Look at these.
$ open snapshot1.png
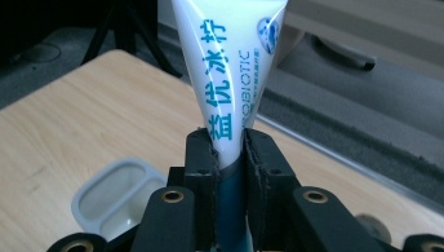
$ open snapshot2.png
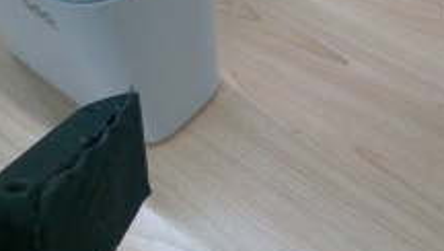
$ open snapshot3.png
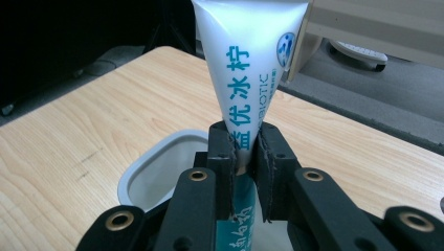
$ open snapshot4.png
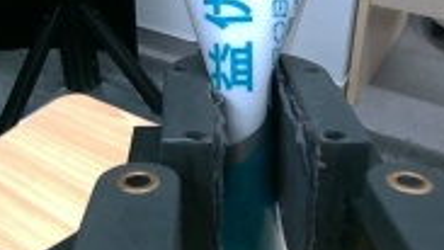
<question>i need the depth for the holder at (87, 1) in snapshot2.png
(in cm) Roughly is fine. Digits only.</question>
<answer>17</answer>
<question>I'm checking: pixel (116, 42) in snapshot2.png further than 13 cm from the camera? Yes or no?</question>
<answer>Yes.</answer>
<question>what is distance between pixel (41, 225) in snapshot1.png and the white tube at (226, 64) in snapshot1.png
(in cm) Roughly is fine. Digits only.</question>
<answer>34</answer>
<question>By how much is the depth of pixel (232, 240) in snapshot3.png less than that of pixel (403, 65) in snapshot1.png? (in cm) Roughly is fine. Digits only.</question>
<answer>108</answer>
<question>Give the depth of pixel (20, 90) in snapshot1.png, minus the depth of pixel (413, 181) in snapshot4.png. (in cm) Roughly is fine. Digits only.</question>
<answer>118</answer>
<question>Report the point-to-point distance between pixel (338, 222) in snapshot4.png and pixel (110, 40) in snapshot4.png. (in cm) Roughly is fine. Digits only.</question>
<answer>139</answer>
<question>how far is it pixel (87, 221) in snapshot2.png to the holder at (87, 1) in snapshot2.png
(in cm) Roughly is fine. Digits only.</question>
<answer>11</answer>
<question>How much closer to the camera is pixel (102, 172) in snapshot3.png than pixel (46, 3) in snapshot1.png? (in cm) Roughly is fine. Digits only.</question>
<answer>105</answer>
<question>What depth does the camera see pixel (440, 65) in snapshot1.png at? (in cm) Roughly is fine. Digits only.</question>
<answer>112</answer>
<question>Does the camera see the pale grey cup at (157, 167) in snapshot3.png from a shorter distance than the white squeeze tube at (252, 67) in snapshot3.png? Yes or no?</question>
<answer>No.</answer>
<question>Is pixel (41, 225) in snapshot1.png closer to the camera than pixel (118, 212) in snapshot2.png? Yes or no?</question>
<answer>No.</answer>
